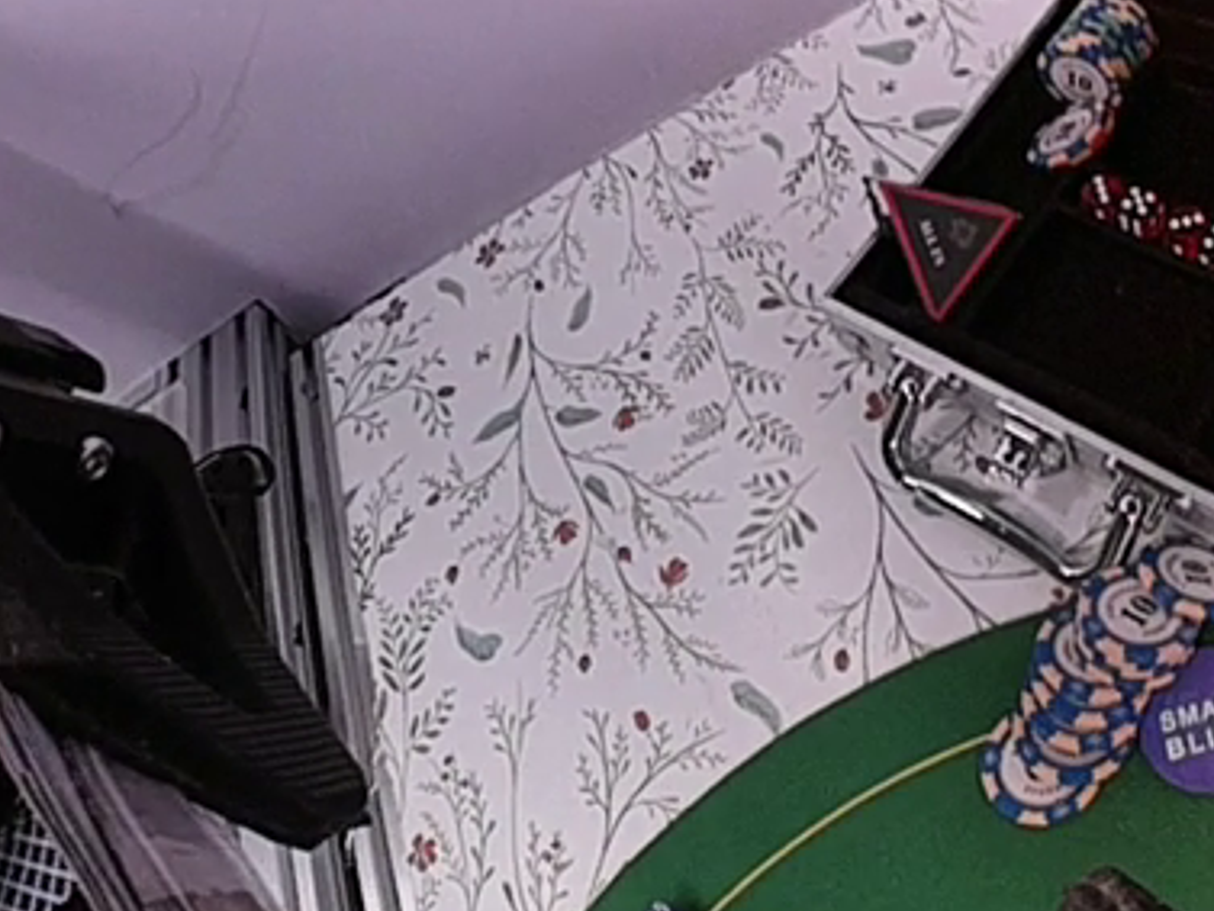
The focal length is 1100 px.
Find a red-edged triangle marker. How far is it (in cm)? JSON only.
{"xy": [948, 236], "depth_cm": 40.9}
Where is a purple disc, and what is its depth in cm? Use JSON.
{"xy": [1212, 729], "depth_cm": 28.5}
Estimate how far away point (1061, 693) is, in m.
0.303
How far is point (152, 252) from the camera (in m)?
0.626
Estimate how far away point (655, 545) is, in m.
0.432
